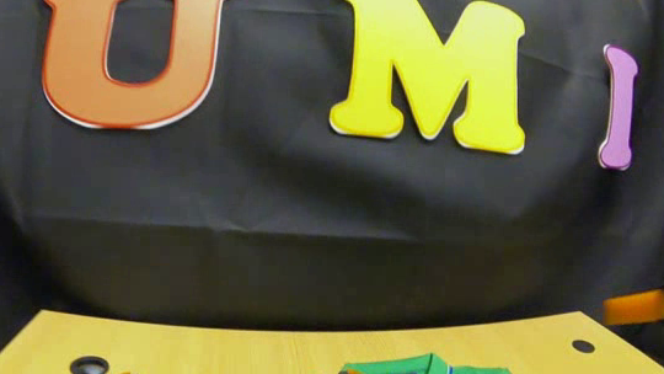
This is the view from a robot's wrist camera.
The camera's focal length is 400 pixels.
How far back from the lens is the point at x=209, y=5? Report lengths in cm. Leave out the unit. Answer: 48.7
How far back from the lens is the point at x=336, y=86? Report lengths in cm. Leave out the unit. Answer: 53.6
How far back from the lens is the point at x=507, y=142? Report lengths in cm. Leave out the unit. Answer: 59.3
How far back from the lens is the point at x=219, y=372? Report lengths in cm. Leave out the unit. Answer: 41.7
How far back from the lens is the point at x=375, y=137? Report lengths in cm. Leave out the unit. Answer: 55.2
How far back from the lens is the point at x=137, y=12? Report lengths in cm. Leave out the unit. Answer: 46.4
